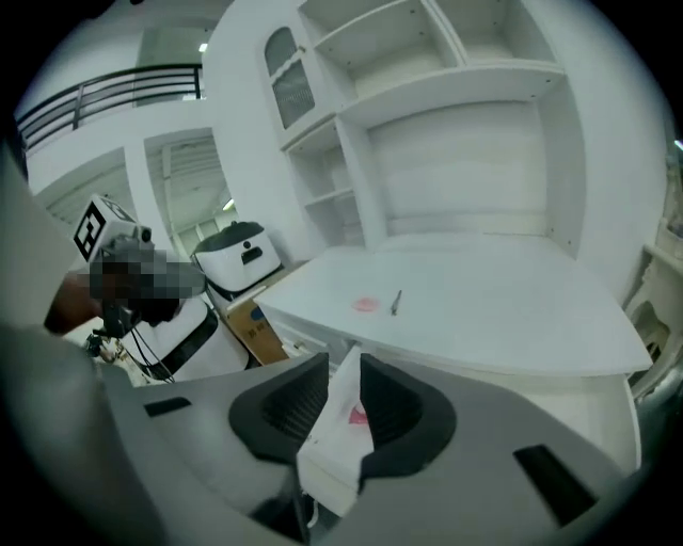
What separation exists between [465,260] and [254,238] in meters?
1.21

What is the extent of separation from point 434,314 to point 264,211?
146.4 centimetres

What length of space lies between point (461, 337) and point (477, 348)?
0.099 feet

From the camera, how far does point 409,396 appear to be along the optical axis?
0.06m

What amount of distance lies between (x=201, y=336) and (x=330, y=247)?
885mm

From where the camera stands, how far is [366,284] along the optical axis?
428 millimetres

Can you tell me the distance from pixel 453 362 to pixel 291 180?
0.79 m

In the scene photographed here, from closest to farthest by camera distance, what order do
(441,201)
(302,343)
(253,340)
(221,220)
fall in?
(302,343), (441,201), (253,340), (221,220)

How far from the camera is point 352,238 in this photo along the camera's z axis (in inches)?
34.83

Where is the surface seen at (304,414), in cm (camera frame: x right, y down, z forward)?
(-2.2, 8.2, 7.6)

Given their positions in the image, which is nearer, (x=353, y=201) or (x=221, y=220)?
(x=353, y=201)

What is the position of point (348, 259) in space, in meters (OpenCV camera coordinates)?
(0.021, -0.057, 0.622)

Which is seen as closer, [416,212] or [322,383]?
[322,383]

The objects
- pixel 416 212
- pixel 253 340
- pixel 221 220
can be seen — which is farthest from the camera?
pixel 221 220

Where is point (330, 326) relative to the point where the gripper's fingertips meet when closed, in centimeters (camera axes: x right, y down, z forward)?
(-1.9, 5.4, 21.1)

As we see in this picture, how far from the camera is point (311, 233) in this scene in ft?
2.36

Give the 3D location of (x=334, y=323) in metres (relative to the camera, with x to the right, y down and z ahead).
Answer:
(-0.017, 0.102, 0.323)

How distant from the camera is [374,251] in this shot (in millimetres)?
617

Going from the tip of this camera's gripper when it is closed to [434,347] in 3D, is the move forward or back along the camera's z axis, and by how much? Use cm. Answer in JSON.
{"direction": "forward", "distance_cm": 10.6}

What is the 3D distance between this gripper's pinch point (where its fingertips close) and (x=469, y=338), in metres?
0.23

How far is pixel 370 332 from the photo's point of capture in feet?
0.91

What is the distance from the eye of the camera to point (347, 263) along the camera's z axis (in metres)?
0.59

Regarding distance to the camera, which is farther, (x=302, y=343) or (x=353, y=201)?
(x=353, y=201)

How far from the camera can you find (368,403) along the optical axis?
0.09 m

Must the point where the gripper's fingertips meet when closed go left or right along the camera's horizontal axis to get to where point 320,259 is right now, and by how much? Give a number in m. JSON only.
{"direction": "left", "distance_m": 0.093}

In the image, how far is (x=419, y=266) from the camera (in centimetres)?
43.3

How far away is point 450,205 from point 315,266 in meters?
0.61
